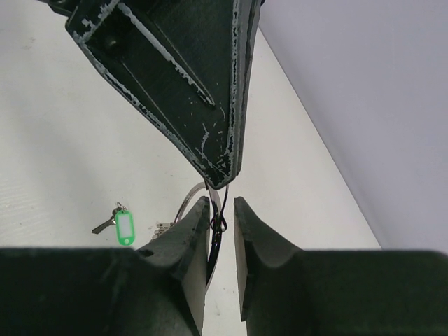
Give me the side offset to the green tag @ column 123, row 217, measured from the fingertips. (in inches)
left: 5.4 in
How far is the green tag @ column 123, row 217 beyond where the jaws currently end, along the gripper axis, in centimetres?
10.3 cm
